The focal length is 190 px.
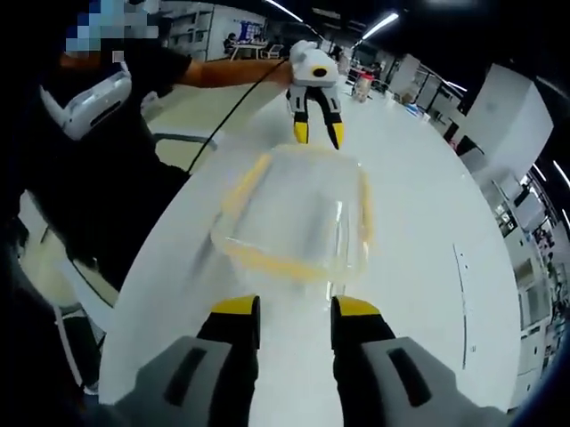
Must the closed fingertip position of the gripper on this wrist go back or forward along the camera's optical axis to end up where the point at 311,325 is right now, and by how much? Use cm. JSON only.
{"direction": "forward", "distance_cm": 6.1}

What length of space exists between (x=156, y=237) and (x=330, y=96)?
36.7 centimetres

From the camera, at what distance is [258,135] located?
39.1 centimetres

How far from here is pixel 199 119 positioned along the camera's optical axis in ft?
5.65

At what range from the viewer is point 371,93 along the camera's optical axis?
3.982 feet

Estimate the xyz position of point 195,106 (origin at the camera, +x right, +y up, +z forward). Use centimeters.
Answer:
(-134.5, 149.5, 193.3)

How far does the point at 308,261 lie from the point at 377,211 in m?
0.18

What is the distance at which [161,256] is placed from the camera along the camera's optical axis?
192 millimetres

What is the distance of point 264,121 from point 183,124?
72.54 inches

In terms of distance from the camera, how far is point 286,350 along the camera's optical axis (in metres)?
0.17

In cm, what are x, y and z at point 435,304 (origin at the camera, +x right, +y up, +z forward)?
(24.1, -15.1, 23.0)

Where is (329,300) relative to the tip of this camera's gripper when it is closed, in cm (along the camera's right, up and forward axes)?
(3.0, -4.6, 8.4)

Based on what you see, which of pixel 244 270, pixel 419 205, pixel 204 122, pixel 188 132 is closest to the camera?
pixel 244 270

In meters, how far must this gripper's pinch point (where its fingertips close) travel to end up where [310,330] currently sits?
0.09

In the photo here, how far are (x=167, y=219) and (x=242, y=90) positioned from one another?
10.640ft

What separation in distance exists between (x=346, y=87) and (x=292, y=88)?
3.288ft

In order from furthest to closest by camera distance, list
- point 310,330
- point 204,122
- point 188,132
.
1. point 204,122
2. point 188,132
3. point 310,330

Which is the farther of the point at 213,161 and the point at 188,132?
the point at 188,132

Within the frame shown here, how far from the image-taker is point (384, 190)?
0.37 m

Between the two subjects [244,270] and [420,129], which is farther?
[420,129]

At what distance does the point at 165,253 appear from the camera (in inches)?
7.70

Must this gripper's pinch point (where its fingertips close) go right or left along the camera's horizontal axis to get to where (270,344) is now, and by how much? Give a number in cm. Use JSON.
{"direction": "left", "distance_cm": 3.8}

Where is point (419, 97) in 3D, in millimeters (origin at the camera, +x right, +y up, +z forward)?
(3818, 3694, 3928)

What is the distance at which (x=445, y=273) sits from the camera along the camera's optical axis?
0.28 m

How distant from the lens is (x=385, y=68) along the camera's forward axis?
3.80 metres

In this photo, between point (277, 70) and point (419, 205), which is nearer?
point (277, 70)

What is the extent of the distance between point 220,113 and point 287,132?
78.62 inches
